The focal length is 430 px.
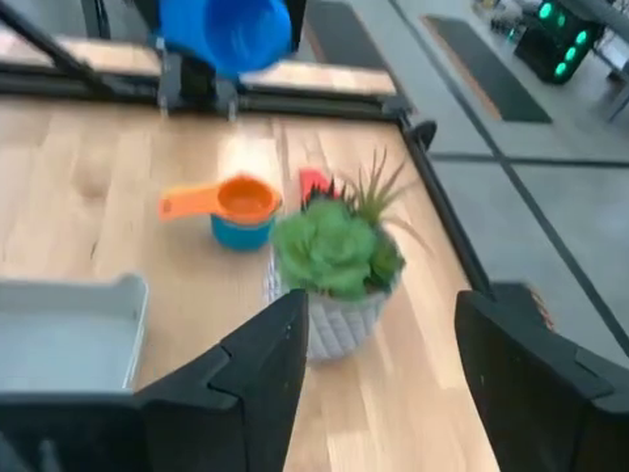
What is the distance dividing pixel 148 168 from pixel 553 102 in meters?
3.341

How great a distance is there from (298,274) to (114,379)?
8.51 inches

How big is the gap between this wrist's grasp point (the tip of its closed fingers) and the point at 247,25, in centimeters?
28.1

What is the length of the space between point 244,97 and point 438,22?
142.99 inches

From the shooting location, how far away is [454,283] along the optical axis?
581mm

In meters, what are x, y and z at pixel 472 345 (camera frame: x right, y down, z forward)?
(0.034, 0.024, 0.090)

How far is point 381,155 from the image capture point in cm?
74.7

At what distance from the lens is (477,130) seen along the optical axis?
2.613 meters

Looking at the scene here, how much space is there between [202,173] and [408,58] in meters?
2.898

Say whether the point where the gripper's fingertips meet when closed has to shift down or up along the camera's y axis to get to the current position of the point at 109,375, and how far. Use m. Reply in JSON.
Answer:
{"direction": "down", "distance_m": 0.118}

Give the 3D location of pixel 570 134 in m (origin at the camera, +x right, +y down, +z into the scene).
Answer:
(1.780, -0.706, 2.809)

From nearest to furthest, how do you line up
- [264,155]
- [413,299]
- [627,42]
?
[413,299] → [264,155] → [627,42]

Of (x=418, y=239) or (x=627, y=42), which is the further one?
(x=627, y=42)

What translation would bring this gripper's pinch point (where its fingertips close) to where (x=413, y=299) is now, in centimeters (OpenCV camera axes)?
(11.3, 6.6, 44.4)

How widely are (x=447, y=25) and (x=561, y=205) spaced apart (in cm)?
227.6

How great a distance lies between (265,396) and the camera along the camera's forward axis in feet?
0.216

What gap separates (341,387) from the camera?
0.459 m

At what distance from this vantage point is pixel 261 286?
0.526m

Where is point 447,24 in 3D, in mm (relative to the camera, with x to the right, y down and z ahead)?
(1209, -1921, 3743)

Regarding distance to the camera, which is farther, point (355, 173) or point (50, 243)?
point (355, 173)

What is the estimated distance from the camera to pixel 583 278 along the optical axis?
1.886 meters

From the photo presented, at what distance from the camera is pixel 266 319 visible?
82 millimetres

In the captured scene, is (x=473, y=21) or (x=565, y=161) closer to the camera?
(x=565, y=161)

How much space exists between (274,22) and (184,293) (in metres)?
0.315

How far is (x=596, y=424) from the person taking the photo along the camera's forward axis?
2.03 inches

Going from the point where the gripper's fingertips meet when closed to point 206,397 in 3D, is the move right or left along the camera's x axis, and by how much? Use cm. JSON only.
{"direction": "left", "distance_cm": 3.2}

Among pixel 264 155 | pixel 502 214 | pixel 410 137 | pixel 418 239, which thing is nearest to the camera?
pixel 418 239
